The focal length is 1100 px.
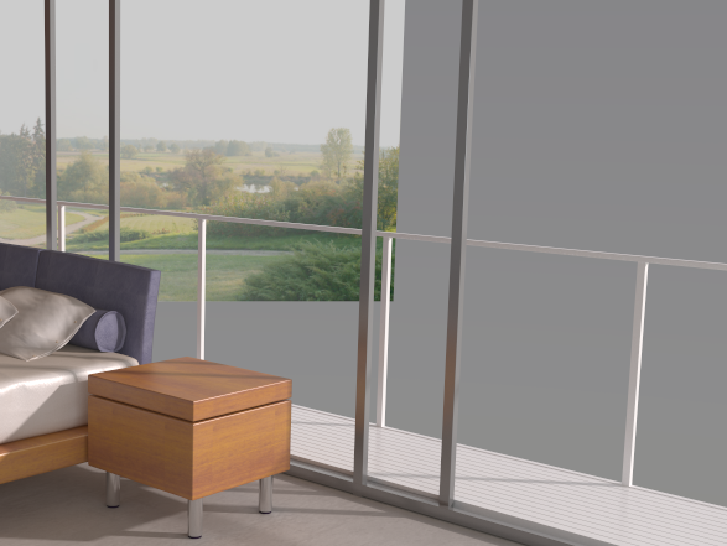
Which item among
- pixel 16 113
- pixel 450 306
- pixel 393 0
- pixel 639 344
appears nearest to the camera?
pixel 450 306

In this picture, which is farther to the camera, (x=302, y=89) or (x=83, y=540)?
(x=302, y=89)

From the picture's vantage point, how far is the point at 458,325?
14.6 feet

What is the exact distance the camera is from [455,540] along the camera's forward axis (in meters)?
4.33

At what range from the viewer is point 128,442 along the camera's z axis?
430 centimetres

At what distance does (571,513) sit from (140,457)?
1.75 meters

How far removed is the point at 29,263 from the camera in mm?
5432

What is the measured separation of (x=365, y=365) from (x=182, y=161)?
20.7 metres

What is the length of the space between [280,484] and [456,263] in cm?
132

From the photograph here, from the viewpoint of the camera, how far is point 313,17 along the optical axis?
82.1ft

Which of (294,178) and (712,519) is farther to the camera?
(294,178)

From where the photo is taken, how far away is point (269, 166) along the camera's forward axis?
993 inches

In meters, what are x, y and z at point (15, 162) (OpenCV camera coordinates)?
(-7.72, -2.45, 23.93)

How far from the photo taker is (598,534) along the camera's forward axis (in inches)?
168

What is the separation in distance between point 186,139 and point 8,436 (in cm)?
2094

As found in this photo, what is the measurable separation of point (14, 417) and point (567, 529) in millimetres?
2215

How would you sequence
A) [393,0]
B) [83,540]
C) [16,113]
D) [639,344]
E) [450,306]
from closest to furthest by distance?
[83,540] < [450,306] < [639,344] < [16,113] < [393,0]

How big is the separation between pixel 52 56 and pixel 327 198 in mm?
19761

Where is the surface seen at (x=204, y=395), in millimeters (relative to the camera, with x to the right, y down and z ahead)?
(-606, 468, 4153)

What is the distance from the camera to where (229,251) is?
2526 centimetres

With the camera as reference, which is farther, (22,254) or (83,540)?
(22,254)

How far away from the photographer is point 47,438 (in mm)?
4382

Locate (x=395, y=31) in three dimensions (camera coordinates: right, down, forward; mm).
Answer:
(720, -5540, 25489)
